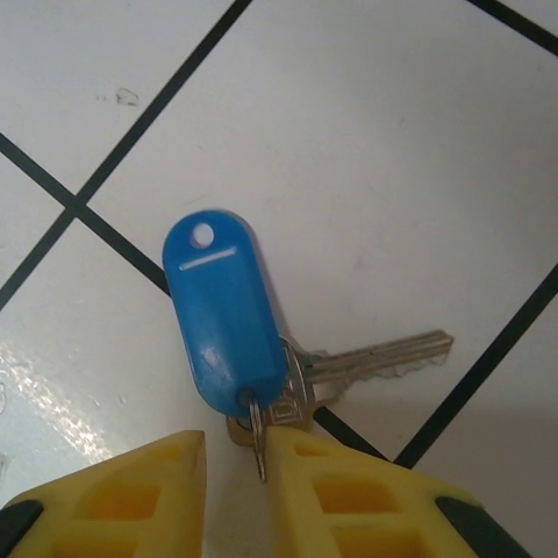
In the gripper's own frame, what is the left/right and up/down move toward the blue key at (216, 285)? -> To point right at the blue key at (216, 285), I need to shift 4 mm left and 25 mm up.
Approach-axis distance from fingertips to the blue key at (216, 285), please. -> Along the gripper's pointing direction, the blue key at (216, 285) lies ahead of the fingertips by 26 mm.
